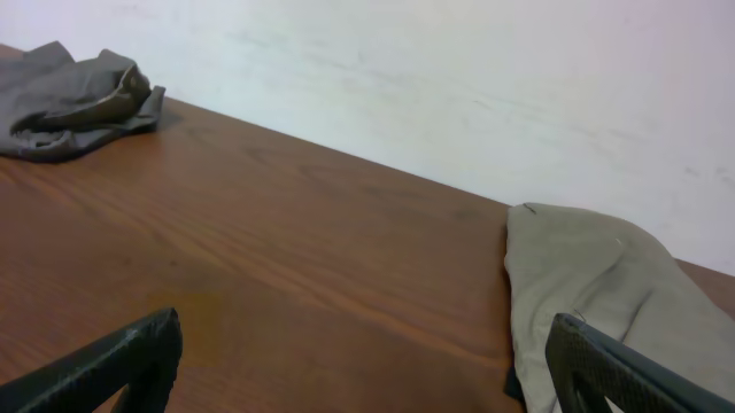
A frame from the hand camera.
The off-center distance of the khaki shorts at 620,287 from the gripper centerline is 25.0 centimetres right.
The forward offset of the khaki shorts at 620,287 from the gripper's fingertips along the gripper's pointing direction is 22.6 centimetres.
